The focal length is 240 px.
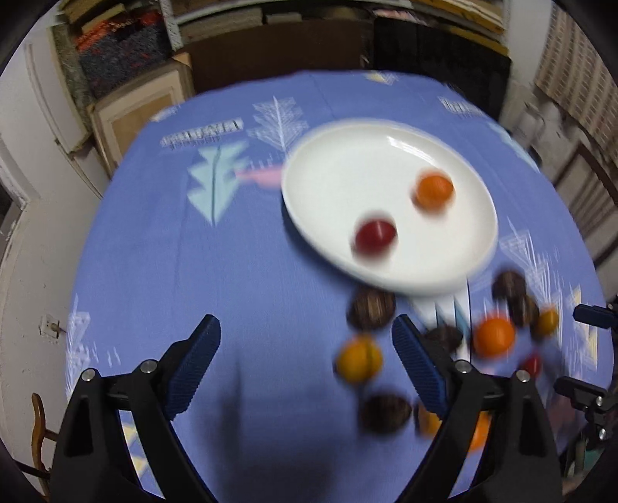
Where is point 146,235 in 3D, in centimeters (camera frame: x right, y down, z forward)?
(-20.9, -2.6, 26.0)

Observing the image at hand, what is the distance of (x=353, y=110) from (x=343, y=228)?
0.955 ft

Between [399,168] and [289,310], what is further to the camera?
[399,168]

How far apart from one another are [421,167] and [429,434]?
1.021ft

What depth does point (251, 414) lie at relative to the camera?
0.525ft

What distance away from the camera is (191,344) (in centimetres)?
8.3

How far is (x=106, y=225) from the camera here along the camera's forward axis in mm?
276

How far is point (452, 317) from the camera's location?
0.632ft

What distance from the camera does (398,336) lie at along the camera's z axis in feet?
0.345

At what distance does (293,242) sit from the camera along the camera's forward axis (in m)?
0.242

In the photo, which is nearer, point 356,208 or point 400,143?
point 356,208

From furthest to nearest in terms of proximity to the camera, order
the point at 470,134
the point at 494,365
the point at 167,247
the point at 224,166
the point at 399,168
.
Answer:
the point at 470,134 > the point at 224,166 > the point at 399,168 > the point at 167,247 > the point at 494,365

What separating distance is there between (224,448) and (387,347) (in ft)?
0.548

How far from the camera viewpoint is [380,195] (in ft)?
0.859

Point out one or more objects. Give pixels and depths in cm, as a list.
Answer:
- orange fruit [433,190]: 22.2 cm
- blue patterned tablecloth [162,252]: 24.5 cm
- white plate [328,186]: 27.0 cm
- dark red fruit [376,236]: 19.6 cm

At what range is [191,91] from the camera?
2.696 feet

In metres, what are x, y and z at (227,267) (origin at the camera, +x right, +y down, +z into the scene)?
(-0.080, 0.013, 0.231)

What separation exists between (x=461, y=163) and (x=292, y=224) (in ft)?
0.812
